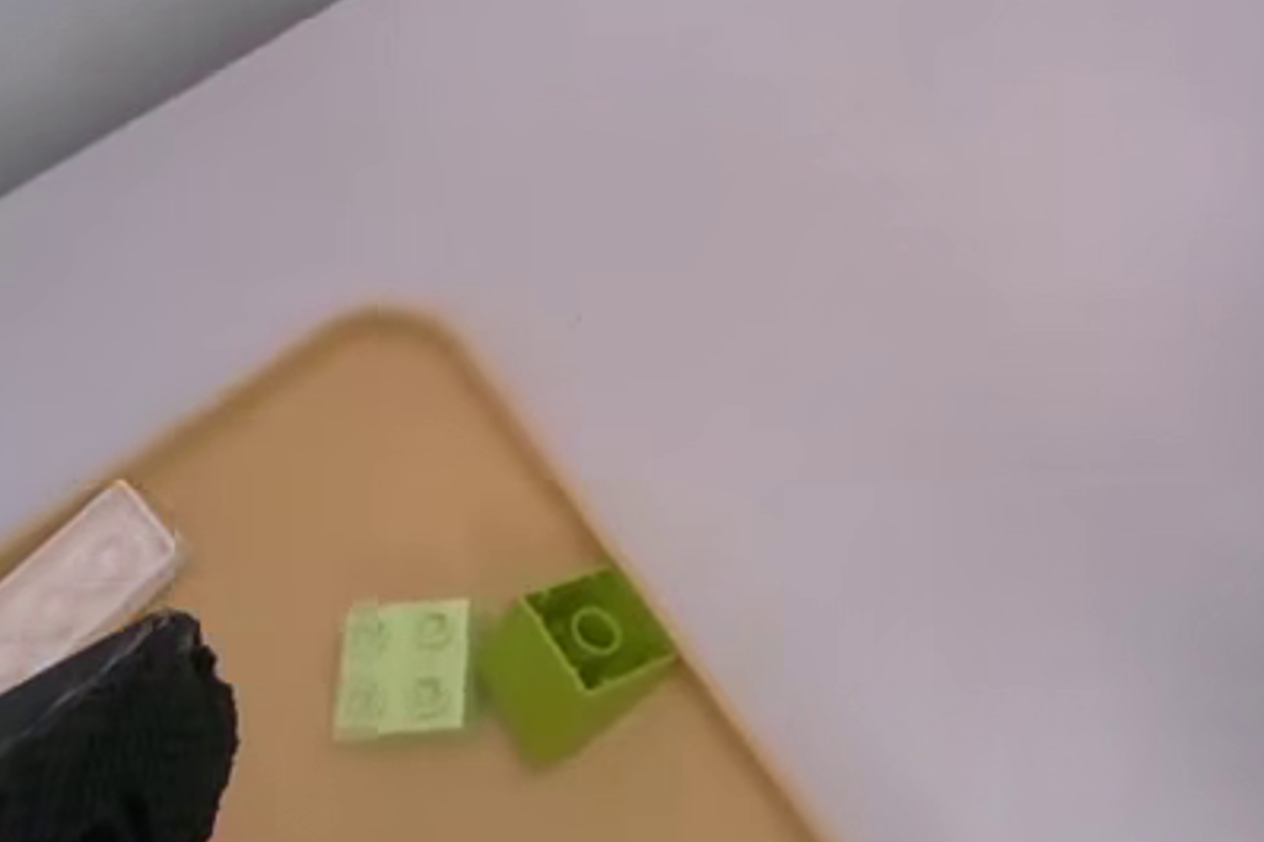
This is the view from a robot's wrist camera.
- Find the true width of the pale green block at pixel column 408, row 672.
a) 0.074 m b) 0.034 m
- b)
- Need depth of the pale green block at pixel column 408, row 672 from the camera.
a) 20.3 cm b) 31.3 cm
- b)
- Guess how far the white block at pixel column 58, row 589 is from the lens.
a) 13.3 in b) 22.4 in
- a)
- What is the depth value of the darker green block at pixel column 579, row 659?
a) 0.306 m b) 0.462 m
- a)
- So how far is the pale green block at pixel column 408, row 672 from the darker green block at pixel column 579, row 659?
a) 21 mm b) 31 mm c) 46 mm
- c)
